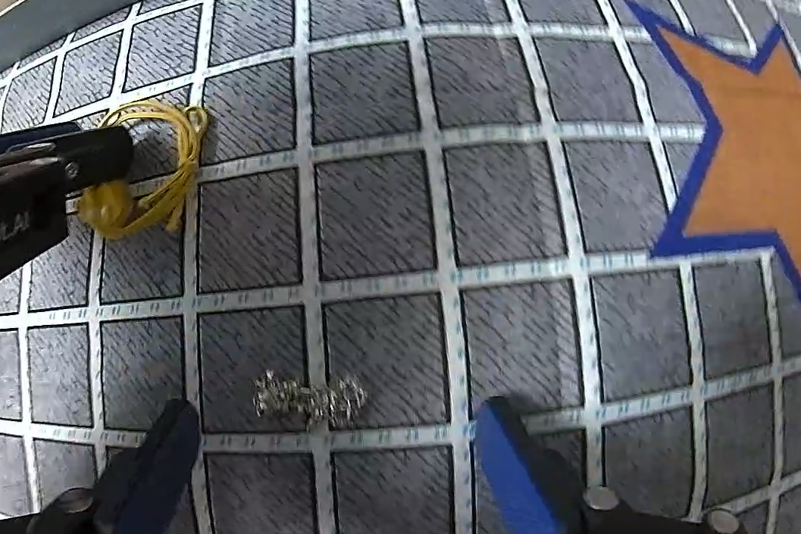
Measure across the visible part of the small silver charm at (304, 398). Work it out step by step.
Real size ≈ 3.2 cm
Edge pixels: (254, 395), (364, 403)
Apparent size = √((364 − 254)² + (403 − 395)²) = 110 px
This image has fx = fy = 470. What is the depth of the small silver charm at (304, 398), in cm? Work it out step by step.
Distance from the camera = focal length × real size / apparent size = 470 × 3.2 / 110 = 13.7 cm
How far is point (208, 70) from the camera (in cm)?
15.5
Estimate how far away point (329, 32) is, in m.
0.15
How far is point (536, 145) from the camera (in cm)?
12.9
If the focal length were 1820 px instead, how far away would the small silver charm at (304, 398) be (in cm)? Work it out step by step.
Distance from the camera = focal length × real size / apparent size = 1820 × 3.2 / 110 = 52.9 cm
